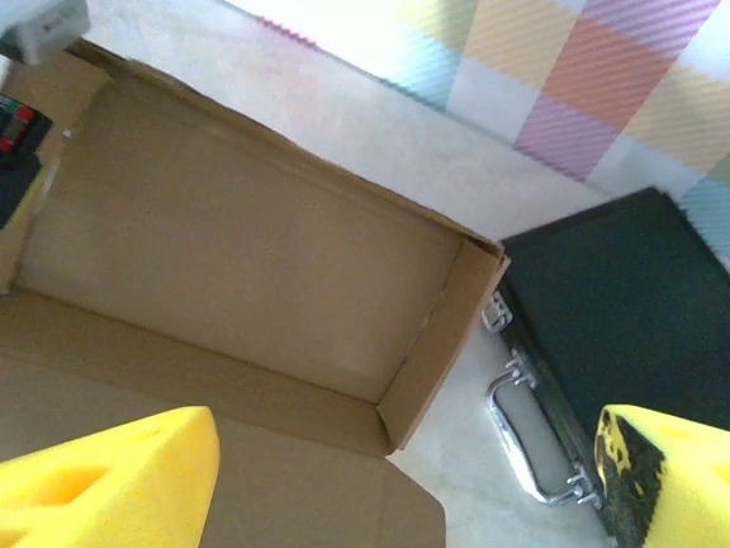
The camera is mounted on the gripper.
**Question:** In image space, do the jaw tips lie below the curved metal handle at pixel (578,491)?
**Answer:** no

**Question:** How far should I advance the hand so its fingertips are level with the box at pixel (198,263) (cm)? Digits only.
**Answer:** 21.7

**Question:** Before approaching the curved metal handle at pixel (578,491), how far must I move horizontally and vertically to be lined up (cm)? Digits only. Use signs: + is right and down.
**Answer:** +13.0, +25.2

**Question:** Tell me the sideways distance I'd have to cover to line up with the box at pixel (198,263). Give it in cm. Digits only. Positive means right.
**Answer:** -13.4

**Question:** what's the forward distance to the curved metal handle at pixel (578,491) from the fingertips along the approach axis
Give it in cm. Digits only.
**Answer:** 18.1

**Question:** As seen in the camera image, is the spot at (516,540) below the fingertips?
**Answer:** yes

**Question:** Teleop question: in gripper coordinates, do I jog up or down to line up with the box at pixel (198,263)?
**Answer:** down

